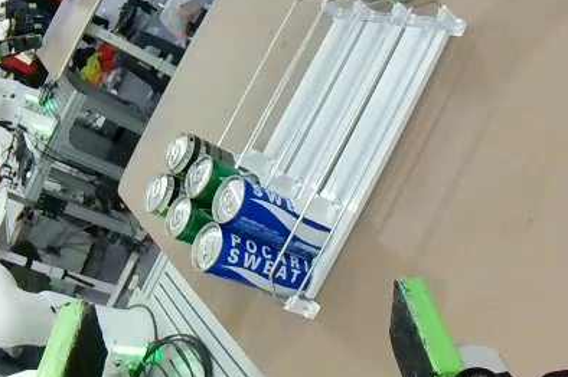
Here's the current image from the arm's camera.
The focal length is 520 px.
Query: What does the blue can at (225, 253) measure across? A rough figure will do.
Result: 5 centimeters.
Query: How long is the blue can at (225, 253) in reality? A rough figure will do.
Result: 13 centimeters.
Query: how far is the blue can at (225, 253) from the can rack at (343, 115) in real life
A rough figure will do.
Result: 25 centimeters.
